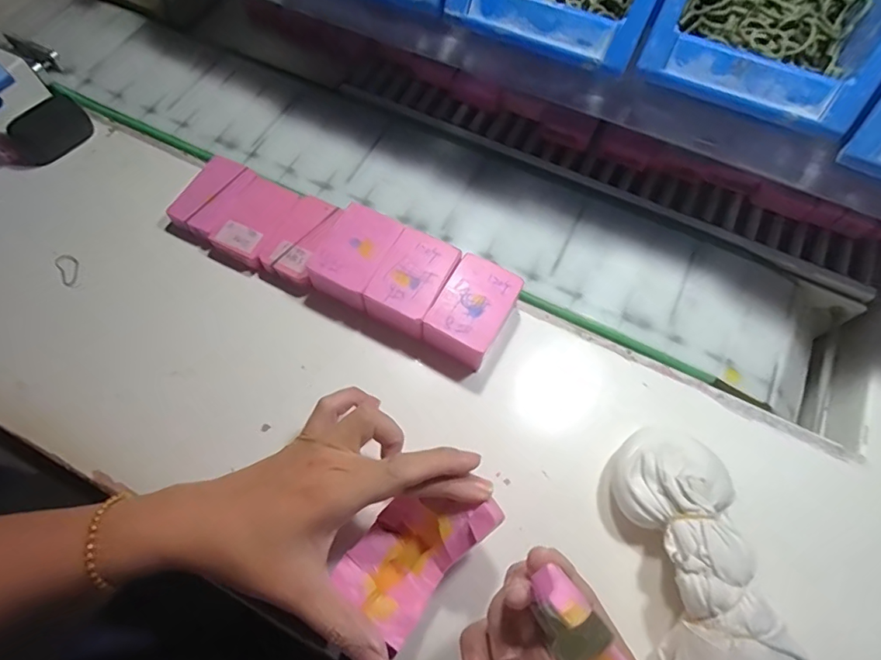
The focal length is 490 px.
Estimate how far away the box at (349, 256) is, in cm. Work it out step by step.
Opposite edges: (372, 209), (329, 295)
True span ~ 7.4 cm
Apparent span = sqrt((372 - 329)**2 + (295 - 209)**2) = 96 px
Depth = focal length * true span / apparent span = 490 * 7.4 / 96 = 37.8 cm
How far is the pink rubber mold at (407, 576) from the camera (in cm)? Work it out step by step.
Opposite edges: (495, 500), (384, 639)
True span ~ 10.3 cm
Apparent span = sqrt((495 - 384)**2 + (639 - 500)**2) = 178 px
Depth = focal length * true span / apparent span = 490 * 10.3 / 178 = 28.4 cm
